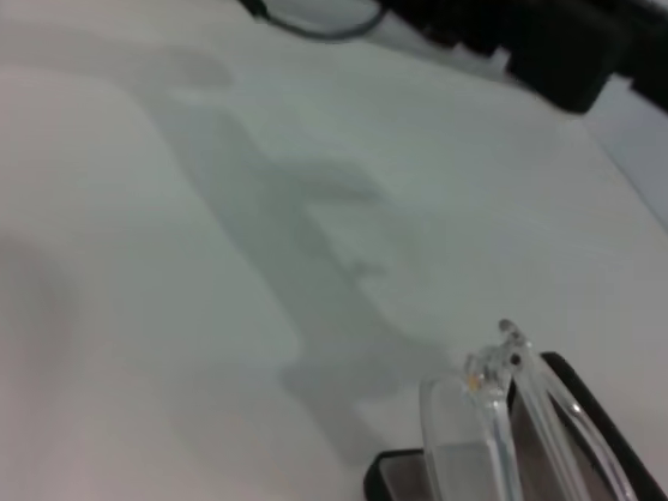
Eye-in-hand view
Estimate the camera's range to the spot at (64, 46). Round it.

48 cm

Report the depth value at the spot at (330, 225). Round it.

44 cm

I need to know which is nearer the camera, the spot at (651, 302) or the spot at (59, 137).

the spot at (59, 137)

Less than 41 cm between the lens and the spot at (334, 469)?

yes

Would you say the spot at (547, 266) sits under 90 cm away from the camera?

yes

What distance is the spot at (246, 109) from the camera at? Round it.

51 cm

